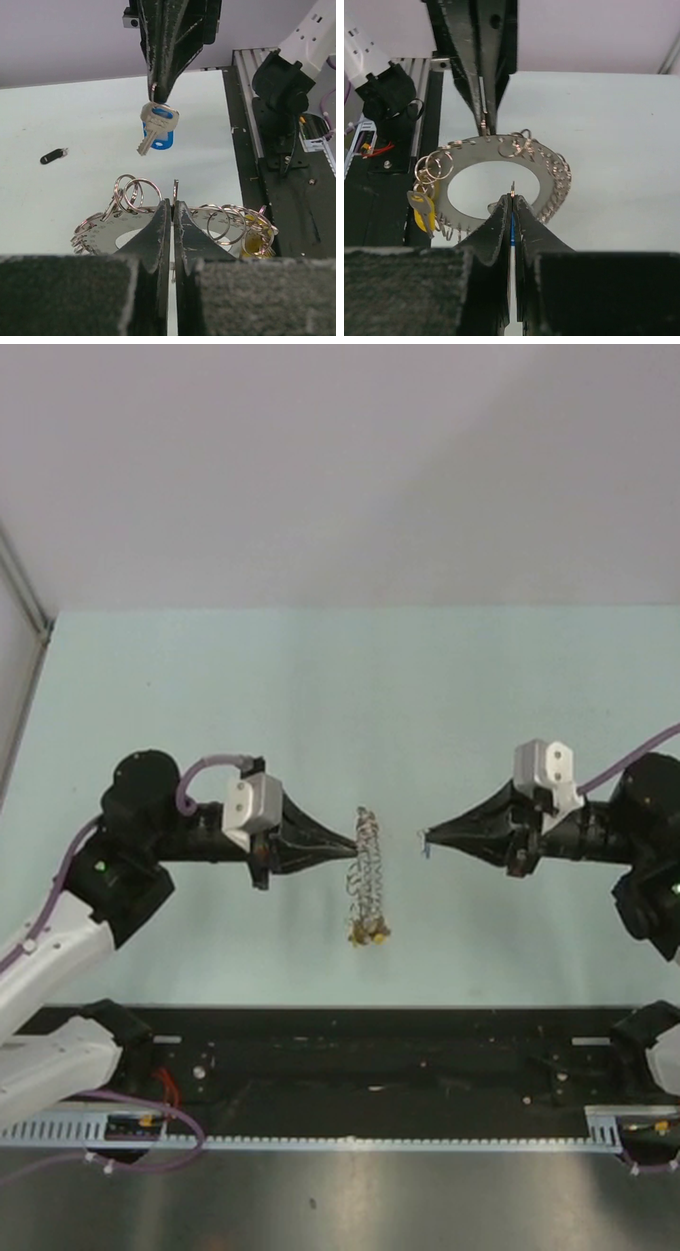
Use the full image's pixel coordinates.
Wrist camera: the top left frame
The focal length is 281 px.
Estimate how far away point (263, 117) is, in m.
0.537
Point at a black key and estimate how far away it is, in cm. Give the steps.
Position in the image: (53, 155)
Opposite edges: (39, 161), (67, 150)
Apparent span = sqrt((67 - 39)**2 + (161 - 150)**2) = 30 px
Physical span ~ 5.8 cm
Depth = focal length * physical span / apparent span = 281 * 5.8 / 30 = 54.3 cm
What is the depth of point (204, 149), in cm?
54.3
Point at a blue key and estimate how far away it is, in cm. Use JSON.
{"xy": [157, 135], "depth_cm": 19.2}
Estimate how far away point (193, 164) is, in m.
0.522
